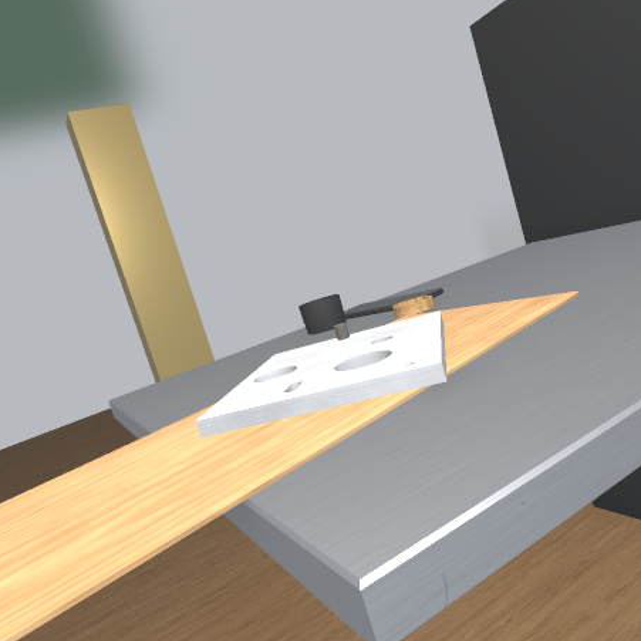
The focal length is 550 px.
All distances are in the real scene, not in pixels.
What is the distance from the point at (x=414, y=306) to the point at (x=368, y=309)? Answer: Roughly 146 millimetres.
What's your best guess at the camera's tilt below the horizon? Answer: Roughly 6°.
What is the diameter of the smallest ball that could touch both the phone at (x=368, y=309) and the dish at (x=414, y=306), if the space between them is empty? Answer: Roughly 32 millimetres.
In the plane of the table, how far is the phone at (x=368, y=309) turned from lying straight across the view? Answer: Roughly 42°.
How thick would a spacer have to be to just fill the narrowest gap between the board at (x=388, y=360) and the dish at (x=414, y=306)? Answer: Roughly 110 millimetres.
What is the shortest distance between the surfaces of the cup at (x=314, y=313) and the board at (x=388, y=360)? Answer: Roughly 181 millimetres.
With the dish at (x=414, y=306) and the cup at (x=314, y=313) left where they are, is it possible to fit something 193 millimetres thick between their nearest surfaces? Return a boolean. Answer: False
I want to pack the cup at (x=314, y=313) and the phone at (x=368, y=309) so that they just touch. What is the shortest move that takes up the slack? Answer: Roughly 17 millimetres.
